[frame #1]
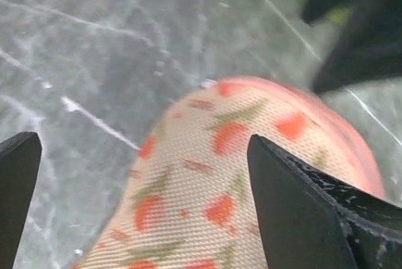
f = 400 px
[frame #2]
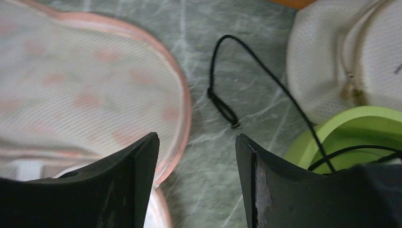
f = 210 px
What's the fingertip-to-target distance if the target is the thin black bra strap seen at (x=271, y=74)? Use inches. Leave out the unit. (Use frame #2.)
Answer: 6
